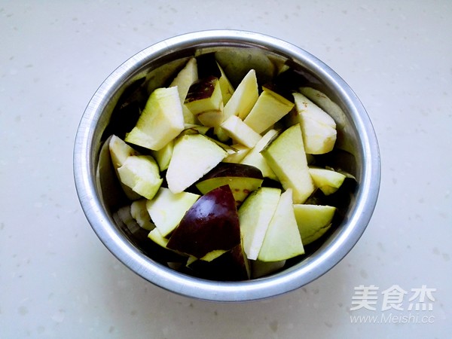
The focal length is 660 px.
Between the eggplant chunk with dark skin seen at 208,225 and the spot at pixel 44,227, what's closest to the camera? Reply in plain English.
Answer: I'd say the eggplant chunk with dark skin seen at 208,225.
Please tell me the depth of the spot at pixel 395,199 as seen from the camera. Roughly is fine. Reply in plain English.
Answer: The camera is 527 millimeters from the spot at pixel 395,199.
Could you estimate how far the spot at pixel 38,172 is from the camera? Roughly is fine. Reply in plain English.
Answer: The camera is 519 millimeters from the spot at pixel 38,172.
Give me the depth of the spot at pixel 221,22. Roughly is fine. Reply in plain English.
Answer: 595 millimeters from the camera.
